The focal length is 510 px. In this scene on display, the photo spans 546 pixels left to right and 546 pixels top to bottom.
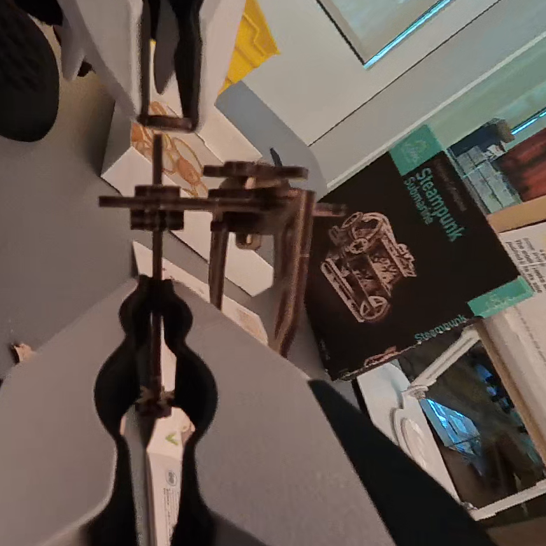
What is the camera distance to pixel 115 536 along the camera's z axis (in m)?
0.068

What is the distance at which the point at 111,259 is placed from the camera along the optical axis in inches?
12.05

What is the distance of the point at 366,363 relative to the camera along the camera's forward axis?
472 mm

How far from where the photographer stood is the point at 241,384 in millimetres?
93

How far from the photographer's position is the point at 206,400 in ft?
0.302

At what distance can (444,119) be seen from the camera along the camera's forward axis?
3637mm
